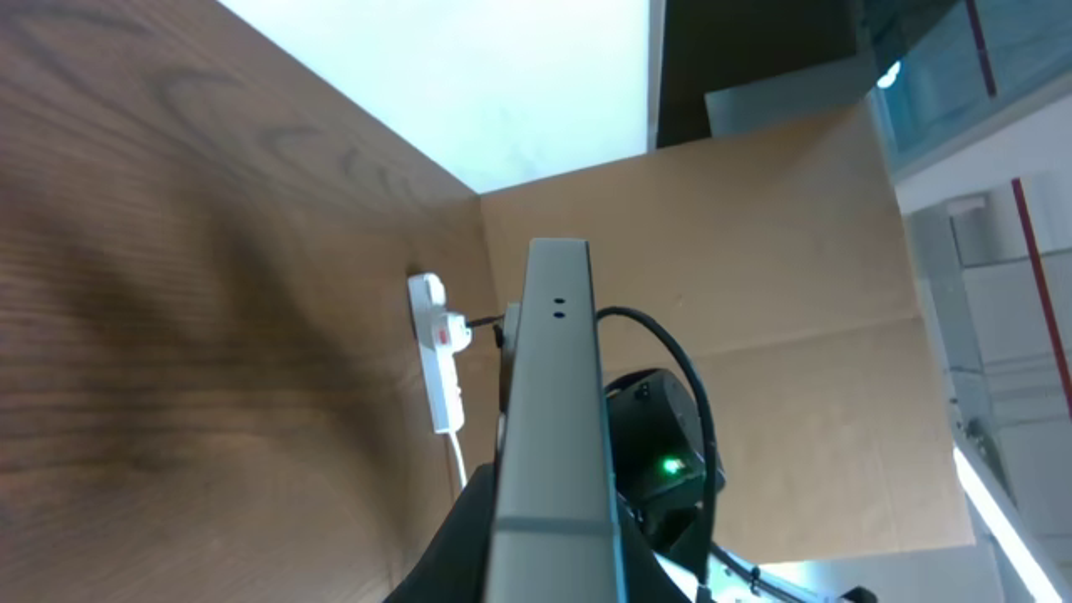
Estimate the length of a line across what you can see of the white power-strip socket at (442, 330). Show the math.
Physical size ≈ 20.5 cm
Edge pixels: (432, 274), (460, 425)
Size in the image = √((460 − 432)² + (425 − 274)²) = 154 px
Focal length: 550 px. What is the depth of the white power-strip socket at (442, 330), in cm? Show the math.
Depth = focal length × physical size ÷ size in the image = 550 × 20.5 ÷ 154 = 73.2 cm
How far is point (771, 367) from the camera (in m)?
1.000
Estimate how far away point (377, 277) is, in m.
0.627
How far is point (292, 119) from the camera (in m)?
0.514
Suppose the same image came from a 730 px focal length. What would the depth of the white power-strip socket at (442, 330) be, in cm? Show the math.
Depth = focal length × physical size ÷ size in the image = 730 × 20.5 ÷ 154 = 97.2 cm
